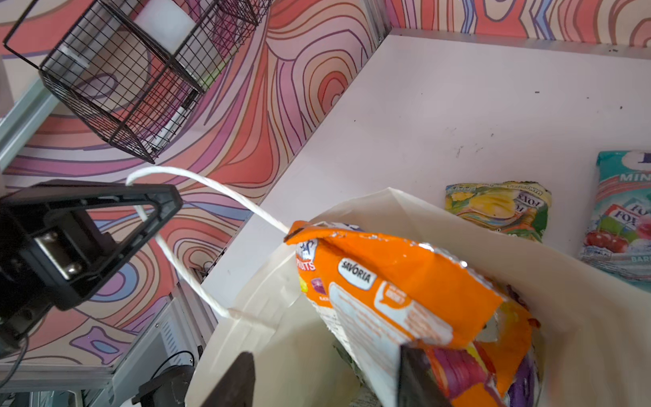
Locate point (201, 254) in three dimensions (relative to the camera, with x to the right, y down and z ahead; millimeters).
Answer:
(-305, 118, 648)

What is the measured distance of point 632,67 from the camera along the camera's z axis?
38.3cm

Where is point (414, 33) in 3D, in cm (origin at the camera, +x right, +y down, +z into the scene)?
(20.2, -36.2, 62.9)

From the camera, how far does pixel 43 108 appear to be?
1.180 feet

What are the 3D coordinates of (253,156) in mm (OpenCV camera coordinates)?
(-171, -101, 632)

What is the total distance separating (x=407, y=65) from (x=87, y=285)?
622 millimetres

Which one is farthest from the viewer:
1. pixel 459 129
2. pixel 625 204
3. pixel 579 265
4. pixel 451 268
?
pixel 459 129

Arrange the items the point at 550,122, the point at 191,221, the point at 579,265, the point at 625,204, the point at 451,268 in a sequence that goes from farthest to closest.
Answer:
the point at 191,221
the point at 550,122
the point at 625,204
the point at 579,265
the point at 451,268

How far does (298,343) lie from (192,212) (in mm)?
447

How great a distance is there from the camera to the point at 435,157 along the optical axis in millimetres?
461

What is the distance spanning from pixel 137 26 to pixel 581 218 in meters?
0.573

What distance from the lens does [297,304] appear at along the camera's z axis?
0.227 meters

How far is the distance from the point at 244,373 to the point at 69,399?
86.7cm

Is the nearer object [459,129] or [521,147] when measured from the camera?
[521,147]

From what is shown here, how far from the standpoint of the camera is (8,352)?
0.416 ft

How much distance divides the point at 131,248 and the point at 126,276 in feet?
1.627

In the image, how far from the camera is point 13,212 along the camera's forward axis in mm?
136

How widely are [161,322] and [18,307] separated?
53.9cm

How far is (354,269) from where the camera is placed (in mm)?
102

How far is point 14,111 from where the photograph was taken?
0.345 metres

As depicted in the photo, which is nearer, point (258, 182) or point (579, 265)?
point (579, 265)

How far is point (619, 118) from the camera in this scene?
36.2 centimetres
